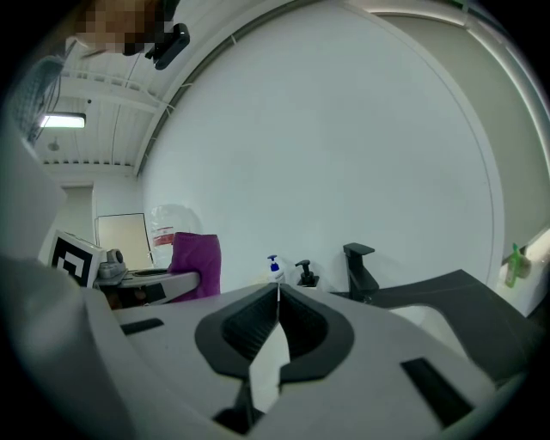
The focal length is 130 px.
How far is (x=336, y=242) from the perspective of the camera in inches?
15.94

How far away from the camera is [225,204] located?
624 mm

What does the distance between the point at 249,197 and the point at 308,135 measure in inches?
13.39

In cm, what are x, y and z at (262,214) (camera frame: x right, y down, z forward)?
(-5.6, -2.2, 52.6)

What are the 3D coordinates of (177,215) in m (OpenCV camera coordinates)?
(-0.656, -0.031, 0.742)

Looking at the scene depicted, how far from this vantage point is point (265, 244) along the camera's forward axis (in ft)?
1.748

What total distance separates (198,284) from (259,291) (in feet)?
0.394

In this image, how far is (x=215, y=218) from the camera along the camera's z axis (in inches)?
26.38

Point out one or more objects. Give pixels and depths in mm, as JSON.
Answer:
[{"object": "white soap dispenser", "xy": [273, 268], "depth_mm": 466}, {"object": "black pump dispenser", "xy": [305, 273], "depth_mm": 431}]

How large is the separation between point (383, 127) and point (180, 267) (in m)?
0.604

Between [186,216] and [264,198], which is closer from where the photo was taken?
[264,198]

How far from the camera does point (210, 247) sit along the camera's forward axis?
17.4 centimetres

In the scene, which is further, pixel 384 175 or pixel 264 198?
pixel 264 198

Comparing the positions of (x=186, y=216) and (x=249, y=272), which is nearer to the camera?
(x=249, y=272)

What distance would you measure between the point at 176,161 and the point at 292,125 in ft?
3.419

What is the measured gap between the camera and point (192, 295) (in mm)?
144

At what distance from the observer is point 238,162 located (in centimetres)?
56.9

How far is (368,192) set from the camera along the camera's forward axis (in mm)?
346
